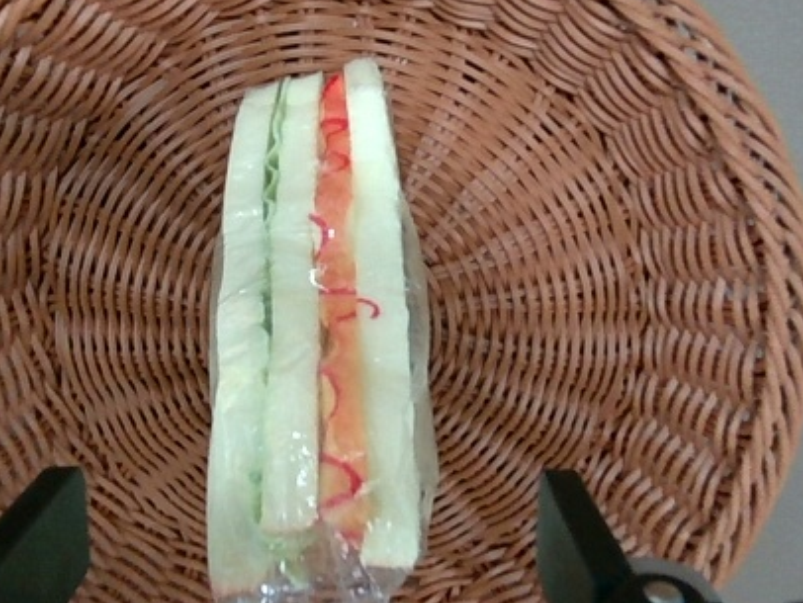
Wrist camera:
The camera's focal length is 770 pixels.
> how much do we translate the arm in the plane at right angles to the fingers to target the basket weave at (596, 171)
About 0.088 meters right and 0.057 meters up.
> Compute the distance along the gripper's forward axis from the finger tips to the basket weave at (596, 171).
0.109 meters in the pointing direction.
